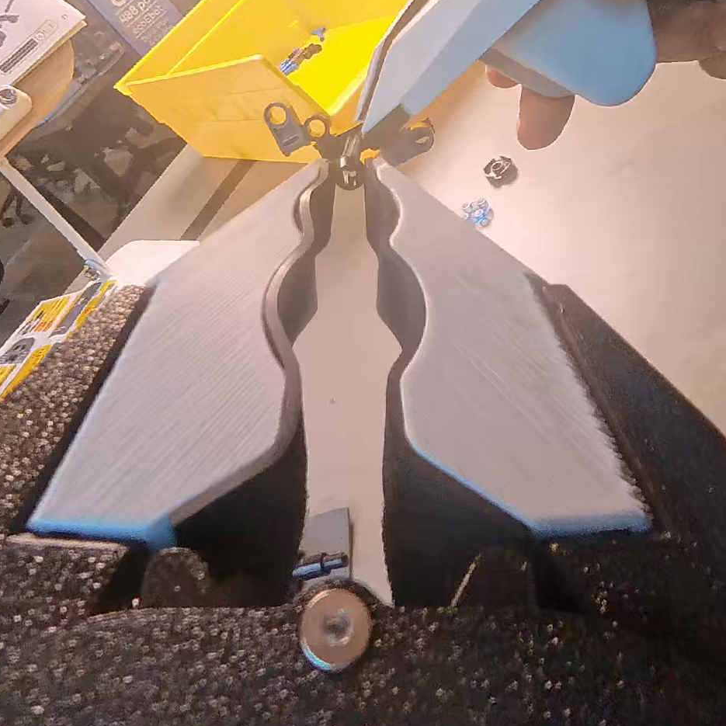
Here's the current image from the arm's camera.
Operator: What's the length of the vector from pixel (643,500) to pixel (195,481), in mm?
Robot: 48 mm
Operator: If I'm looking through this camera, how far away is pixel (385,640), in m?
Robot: 0.058 m
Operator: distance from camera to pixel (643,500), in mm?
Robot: 72 mm
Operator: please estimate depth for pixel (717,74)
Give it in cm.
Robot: 18.8 cm
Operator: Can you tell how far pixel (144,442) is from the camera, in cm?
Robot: 7.5 cm
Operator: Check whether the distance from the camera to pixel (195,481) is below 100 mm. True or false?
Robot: True
